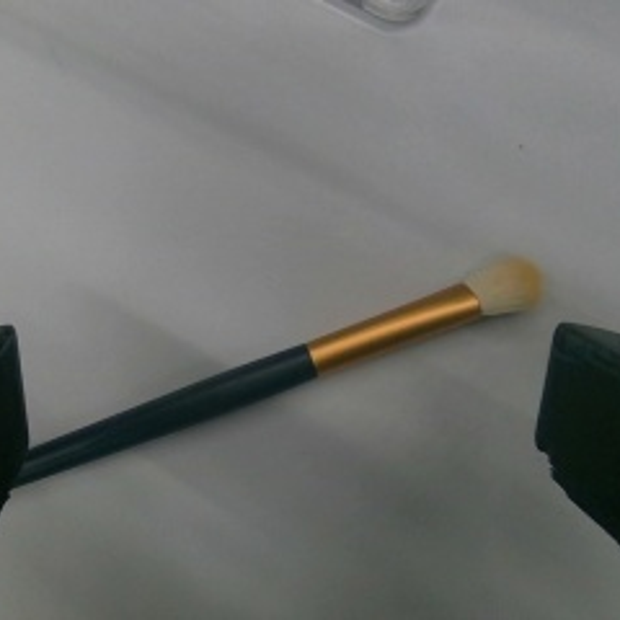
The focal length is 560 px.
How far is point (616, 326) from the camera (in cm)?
11.4
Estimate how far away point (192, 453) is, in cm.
11.9
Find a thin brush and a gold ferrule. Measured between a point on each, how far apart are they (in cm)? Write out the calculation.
Thin brush: at (497, 290), depth: about 11.4 cm
Gold ferrule: at (448, 308), depth: about 11.2 cm
Gap in the image plane: about 1.1 cm
Depth gap = 11.4 - 11.2 = 0.2 cm
Straight-line distance = sqrt(gap in the image plane^2 + depth gap^2) = sqrt(1.1^2 + 0.2^2) = 1.1 cm
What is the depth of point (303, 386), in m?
0.119
